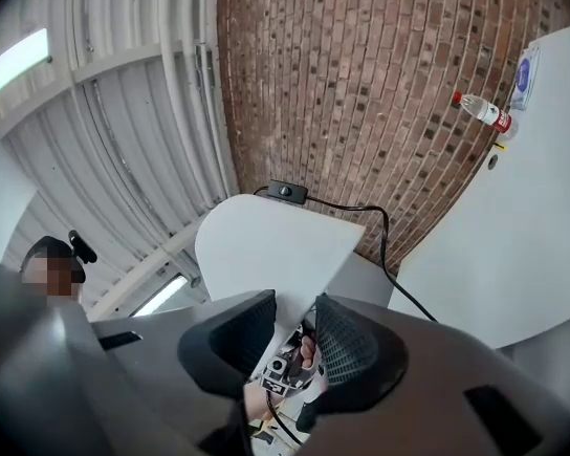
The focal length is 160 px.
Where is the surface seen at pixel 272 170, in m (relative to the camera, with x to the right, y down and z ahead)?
(-0.105, -0.483, 1.272)

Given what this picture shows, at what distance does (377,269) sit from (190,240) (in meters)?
2.028

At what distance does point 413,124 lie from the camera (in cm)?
48.3

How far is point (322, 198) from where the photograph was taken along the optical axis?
1128 millimetres

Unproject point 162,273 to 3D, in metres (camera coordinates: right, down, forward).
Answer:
(-1.673, 0.643, 1.874)

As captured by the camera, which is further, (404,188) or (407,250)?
(407,250)

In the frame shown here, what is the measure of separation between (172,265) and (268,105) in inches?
88.87

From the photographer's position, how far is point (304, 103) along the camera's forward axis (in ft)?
2.425

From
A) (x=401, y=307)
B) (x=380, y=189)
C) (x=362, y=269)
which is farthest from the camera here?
(x=362, y=269)

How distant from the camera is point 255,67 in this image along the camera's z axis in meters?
0.734

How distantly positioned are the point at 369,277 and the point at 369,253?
0.199 metres

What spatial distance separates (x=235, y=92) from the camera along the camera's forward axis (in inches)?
38.10

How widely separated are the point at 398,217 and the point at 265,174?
110.9 cm

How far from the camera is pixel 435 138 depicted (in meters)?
0.454

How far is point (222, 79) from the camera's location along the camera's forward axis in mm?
936

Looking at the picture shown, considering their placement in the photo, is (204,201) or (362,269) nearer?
(362,269)

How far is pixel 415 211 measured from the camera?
720mm

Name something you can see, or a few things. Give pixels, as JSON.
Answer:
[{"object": "shade", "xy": [273, 251]}]
